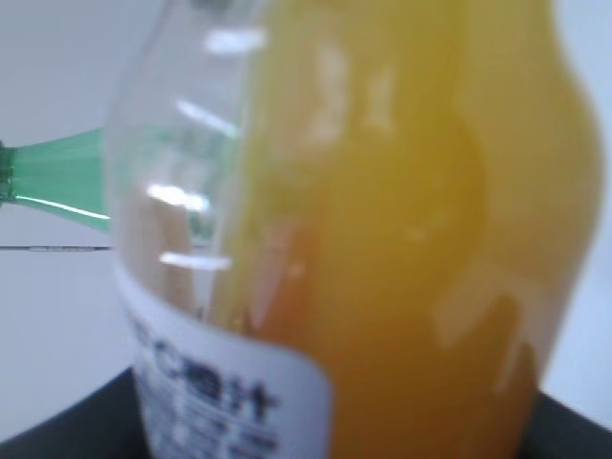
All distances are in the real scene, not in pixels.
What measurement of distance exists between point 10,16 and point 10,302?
0.712 ft

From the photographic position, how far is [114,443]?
0.064 metres

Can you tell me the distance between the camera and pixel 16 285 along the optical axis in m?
0.373

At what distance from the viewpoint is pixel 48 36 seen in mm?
347

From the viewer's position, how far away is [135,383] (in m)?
0.082

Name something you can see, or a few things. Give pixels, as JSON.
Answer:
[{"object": "NFC orange juice", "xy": [382, 240]}]

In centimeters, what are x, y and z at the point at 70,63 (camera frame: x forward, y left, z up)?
(34.8, 17.6, 11.2)

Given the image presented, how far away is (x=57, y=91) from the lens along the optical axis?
1.149 feet

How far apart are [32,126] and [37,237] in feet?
0.279

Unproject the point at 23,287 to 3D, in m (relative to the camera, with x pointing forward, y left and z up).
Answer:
(0.373, 0.225, -0.056)

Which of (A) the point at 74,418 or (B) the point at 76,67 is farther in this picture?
(B) the point at 76,67

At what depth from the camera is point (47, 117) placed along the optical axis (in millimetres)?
352

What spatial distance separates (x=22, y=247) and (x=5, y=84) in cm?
12.3

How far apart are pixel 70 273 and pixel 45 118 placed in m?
0.121

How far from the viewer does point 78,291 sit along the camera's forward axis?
37.8 centimetres

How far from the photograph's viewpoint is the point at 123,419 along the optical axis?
0.070 metres
